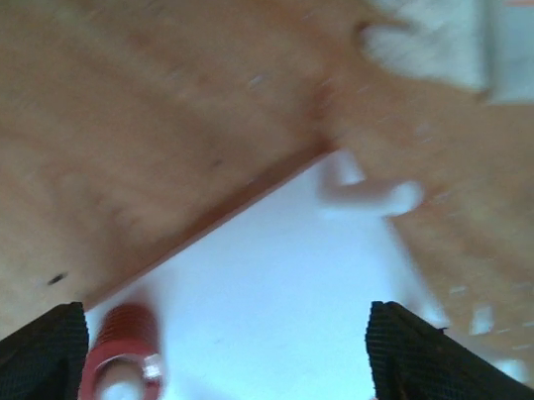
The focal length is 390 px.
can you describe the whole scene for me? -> a white board with pegs rests on a worn wooden surface, and one peg has a red ribbed piece around it while another is bare. dark gripper fingers come in from the bottom edge, and a blurry pale object sits in the top right corner. the whole view is a bit out of focus.
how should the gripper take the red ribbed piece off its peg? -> grip it gently by the sides and lift it straight up along the peg.
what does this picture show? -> a close-up from a gripper camera of a white board with pegs on a wooden surface, with a red ribbed piece around one of the pegs.
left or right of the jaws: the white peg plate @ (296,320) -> right
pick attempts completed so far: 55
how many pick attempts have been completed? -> 55 attempts
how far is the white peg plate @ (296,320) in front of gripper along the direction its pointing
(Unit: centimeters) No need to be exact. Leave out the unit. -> 8
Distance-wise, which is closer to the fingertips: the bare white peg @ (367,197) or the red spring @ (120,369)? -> red spring
